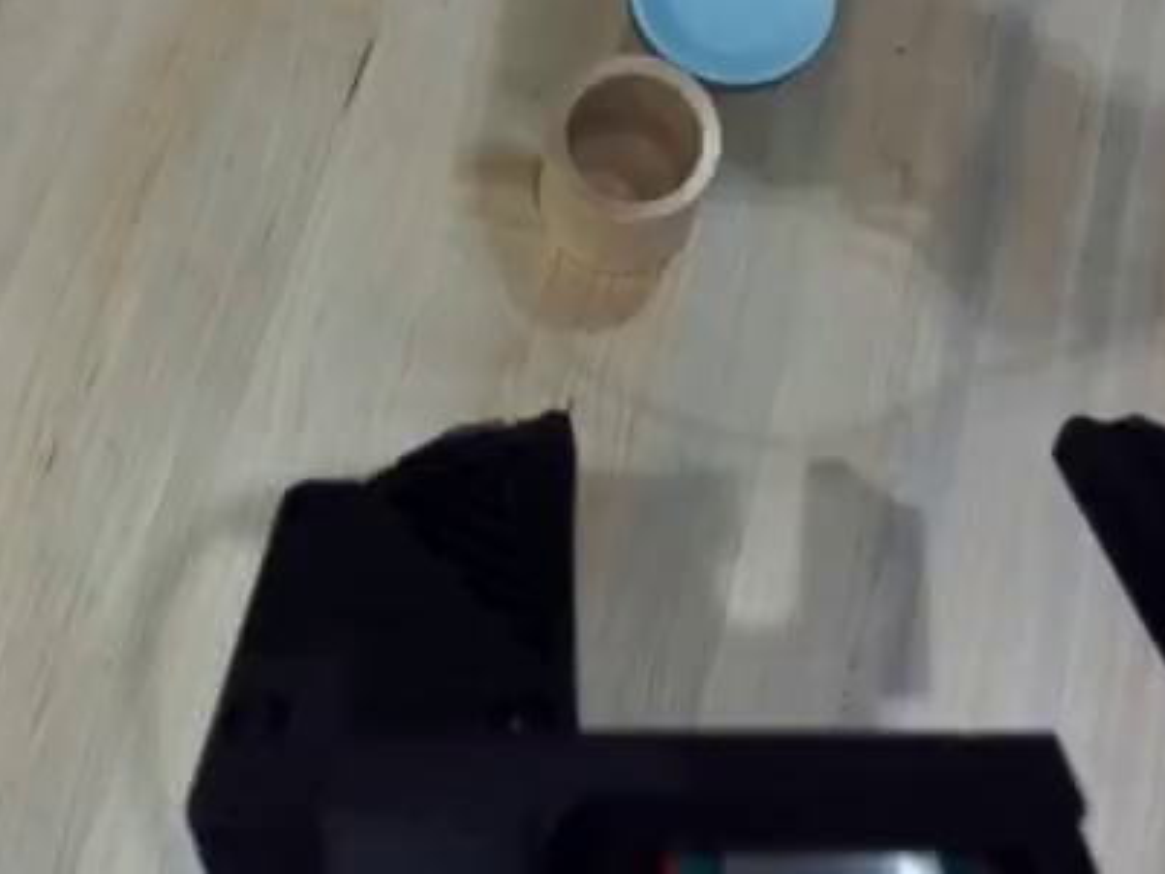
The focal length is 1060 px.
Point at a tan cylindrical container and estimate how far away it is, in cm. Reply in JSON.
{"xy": [634, 143], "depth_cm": 38.0}
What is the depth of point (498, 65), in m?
0.402
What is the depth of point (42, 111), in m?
0.387
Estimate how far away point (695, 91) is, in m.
0.343
